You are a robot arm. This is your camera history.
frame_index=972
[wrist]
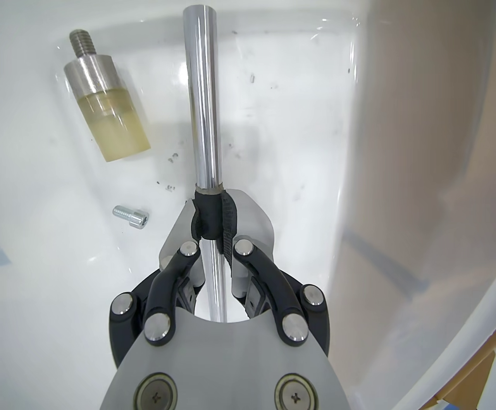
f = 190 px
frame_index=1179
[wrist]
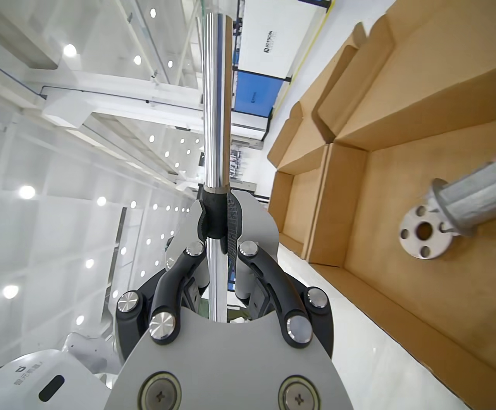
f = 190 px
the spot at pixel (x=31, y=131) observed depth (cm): 257.8
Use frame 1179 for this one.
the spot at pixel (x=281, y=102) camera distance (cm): 400.1
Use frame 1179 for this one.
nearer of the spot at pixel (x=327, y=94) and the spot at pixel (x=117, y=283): spot at pixel (x=327, y=94)
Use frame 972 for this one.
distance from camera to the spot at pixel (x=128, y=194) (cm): 12.4
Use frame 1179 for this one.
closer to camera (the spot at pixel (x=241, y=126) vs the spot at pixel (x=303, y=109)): spot at pixel (x=303, y=109)
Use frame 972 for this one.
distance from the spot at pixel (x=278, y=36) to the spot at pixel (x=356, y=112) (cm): 6.9
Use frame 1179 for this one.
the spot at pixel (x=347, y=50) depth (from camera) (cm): 30.5
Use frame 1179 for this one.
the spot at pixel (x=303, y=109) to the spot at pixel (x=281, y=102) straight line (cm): 397.3
